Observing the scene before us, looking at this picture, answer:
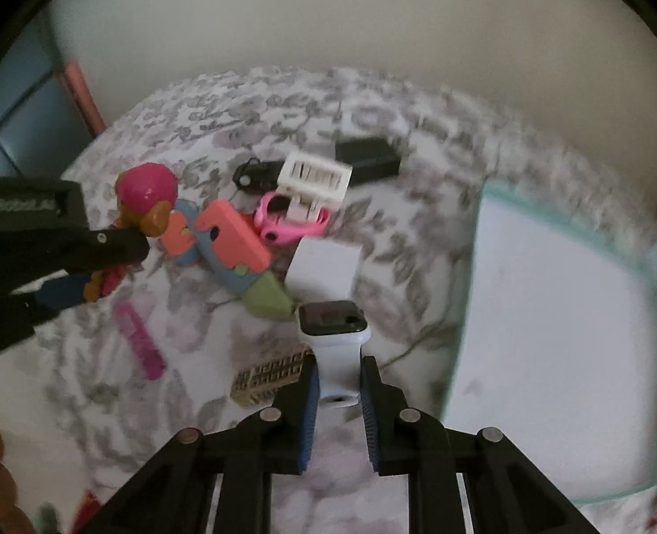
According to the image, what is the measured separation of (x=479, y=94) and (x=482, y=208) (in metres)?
0.333

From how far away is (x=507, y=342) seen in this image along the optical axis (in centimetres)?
15.6

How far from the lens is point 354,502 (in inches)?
4.62

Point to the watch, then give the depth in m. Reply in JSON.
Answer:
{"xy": [334, 334], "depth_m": 0.109}

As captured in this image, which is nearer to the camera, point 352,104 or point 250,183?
point 250,183

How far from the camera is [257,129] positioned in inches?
11.92

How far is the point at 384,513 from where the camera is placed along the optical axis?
0.111m

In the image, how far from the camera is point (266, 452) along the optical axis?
0.060 meters

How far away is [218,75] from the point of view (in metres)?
0.505

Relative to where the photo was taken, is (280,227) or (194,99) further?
(194,99)

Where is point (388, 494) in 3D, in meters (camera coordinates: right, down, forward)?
(0.036, 0.136, 0.118)

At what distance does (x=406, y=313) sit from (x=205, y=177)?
9.99 inches

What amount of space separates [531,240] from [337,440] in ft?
0.748

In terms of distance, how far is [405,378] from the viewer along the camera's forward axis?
15.6 centimetres

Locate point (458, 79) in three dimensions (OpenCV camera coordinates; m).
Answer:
(0.229, -0.348, 0.367)

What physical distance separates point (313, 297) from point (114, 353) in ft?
0.623

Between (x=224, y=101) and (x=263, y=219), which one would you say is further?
(x=224, y=101)

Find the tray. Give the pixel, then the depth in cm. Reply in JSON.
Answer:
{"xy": [553, 334], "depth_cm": 15.2}

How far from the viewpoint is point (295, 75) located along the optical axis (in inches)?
16.52
